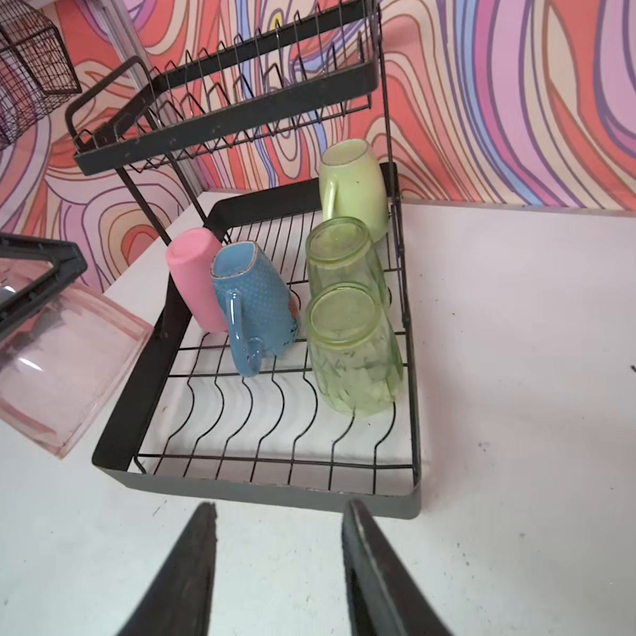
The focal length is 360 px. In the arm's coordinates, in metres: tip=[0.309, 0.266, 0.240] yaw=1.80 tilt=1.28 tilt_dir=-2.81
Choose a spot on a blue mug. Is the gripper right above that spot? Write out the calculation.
Blue mug: pixel (253, 294)
Going straight down, the gripper lands at: (375, 633)
Error right in the image ≈ -0.056 m
Error up in the image ≈ 0.228 m
Image right, in the arm's axes = (cos(yaw), sin(yaw)) = (cos(1.80), sin(1.80)) = (-0.227, 0.974)
Image up, in the arm's axes = (-sin(yaw), cos(yaw)) = (-0.974, -0.227)
Move = error right * image right + error up * image up = -0.056 * (-0.227, 0.974) + 0.228 * (-0.974, -0.227) = (-0.209, -0.106) m
New position = tip + move = (0.309, 0.266) + (-0.209, -0.106) = (0.100, 0.160) m
Length of the move = sqrt((-0.209)^2 + (-0.106)^2) = 0.234 m
Lined up (within 0.02 m)? 0.234 >= 0.02, so no
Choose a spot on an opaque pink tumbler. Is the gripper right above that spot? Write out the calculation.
Opaque pink tumbler: pixel (193, 250)
Going straight down, the gripper lands at: (375, 633)
Error right in the image ≈ -0.120 m
Error up in the image ≈ 0.296 m
Image right, in the arm's axes = (cos(yaw), sin(yaw)) = (cos(1.80), sin(1.80)) = (-0.227, 0.974)
Image up, in the arm's axes = (-sin(yaw), cos(yaw)) = (-0.974, -0.227)
Move = error right * image right + error up * image up = -0.120 * (-0.227, 0.974) + 0.296 * (-0.974, -0.227) = (-0.261, -0.184) m
New position = tip + move = (0.309, 0.266) + (-0.261, -0.184) = (0.048, 0.082) m
Length of the move = sqrt((-0.261)^2 + (-0.184)^2) = 0.319 m
Lined up (within 0.02 m)? 0.319 >= 0.02, so no
